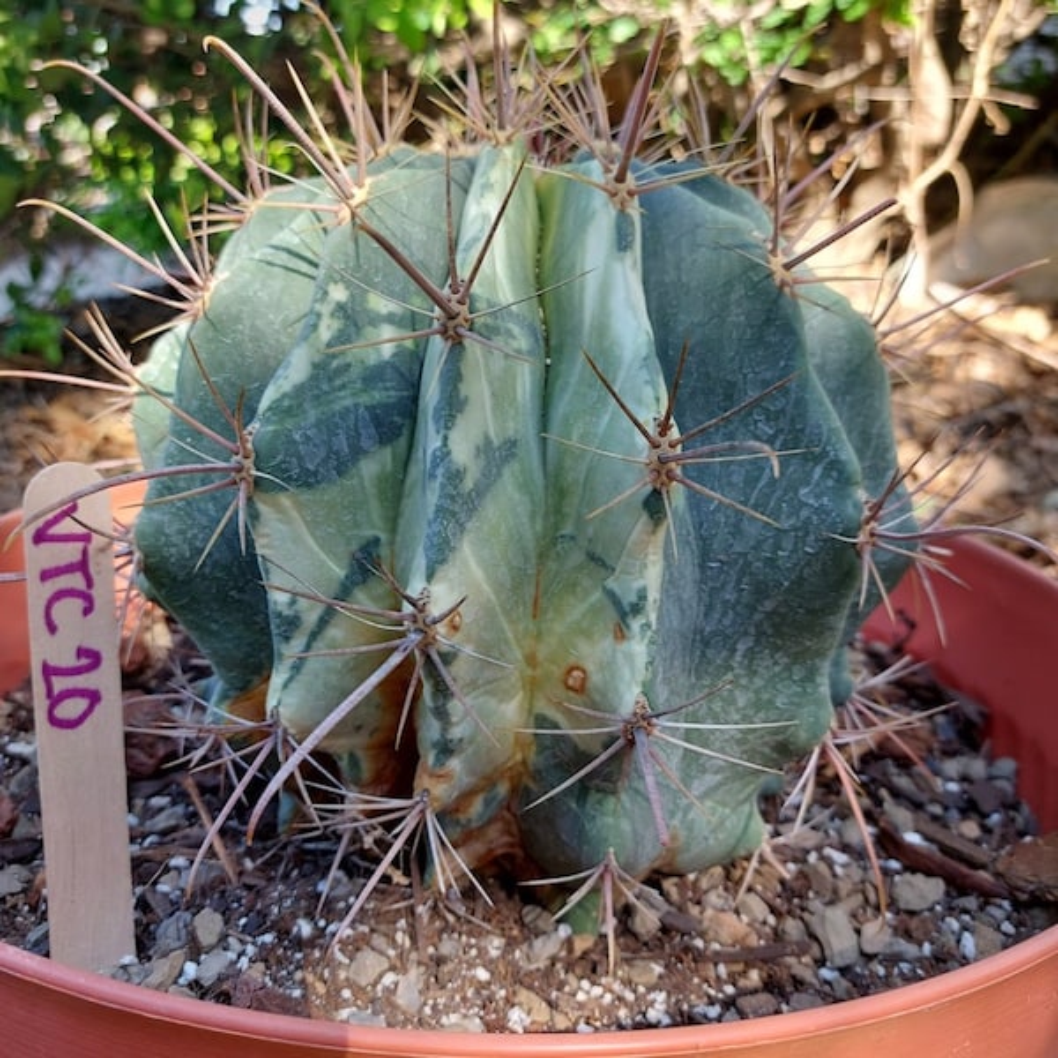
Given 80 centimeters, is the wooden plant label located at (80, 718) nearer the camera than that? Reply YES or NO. YES
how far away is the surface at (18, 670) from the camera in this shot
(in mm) 506 millimeters
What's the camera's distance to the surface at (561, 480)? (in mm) 374 millimeters
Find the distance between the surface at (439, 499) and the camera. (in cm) 35.9 centimeters
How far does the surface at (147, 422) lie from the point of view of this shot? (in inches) 17.7 inches
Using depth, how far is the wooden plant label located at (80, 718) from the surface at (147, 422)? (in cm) 8.9 centimeters
